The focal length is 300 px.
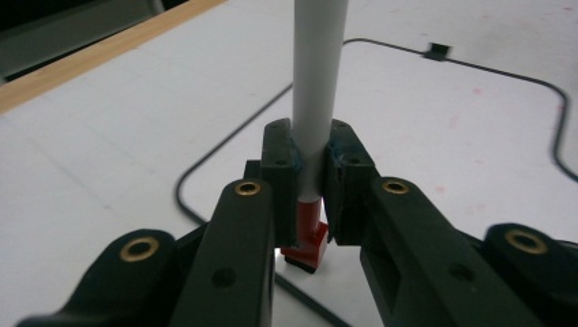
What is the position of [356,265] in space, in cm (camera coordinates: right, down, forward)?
(2.8, 4.3, 12.5)

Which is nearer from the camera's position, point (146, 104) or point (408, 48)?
point (146, 104)

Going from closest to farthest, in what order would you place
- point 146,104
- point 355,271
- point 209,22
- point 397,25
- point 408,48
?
point 355,271 → point 146,104 → point 408,48 → point 397,25 → point 209,22

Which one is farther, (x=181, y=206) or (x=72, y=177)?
(x=72, y=177)

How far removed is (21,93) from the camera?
27.6 cm

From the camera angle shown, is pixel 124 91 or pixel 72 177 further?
pixel 124 91

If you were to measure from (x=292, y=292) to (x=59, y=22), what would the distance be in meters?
1.637

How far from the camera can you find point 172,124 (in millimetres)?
202

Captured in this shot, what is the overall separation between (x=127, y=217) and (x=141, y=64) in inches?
6.57

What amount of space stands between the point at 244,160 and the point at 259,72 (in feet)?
0.324

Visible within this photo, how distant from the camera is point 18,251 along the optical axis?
0.145 metres

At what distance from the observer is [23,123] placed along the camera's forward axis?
21.6 cm

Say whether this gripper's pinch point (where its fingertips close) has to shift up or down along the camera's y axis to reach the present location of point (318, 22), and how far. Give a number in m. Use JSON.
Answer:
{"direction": "up", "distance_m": 0.030}

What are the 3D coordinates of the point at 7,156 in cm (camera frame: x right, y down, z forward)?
(-18.5, -0.5, 19.3)

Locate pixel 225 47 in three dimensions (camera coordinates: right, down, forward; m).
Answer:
(-0.059, -0.109, 0.274)

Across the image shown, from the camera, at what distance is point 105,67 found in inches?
10.39

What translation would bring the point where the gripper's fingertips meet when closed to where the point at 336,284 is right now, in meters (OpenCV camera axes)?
(0.014, 0.054, 0.013)

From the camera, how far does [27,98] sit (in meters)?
0.267

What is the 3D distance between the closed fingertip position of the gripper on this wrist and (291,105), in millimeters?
99

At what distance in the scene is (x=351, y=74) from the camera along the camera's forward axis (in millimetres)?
220

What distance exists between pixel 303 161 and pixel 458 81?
6.52 inches

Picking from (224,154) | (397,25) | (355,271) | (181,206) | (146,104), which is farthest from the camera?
(397,25)

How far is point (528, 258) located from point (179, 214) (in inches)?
5.52

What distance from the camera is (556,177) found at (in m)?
0.146

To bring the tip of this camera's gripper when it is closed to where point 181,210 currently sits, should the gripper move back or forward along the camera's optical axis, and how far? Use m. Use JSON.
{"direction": "forward", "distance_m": 0.046}

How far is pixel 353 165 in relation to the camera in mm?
80
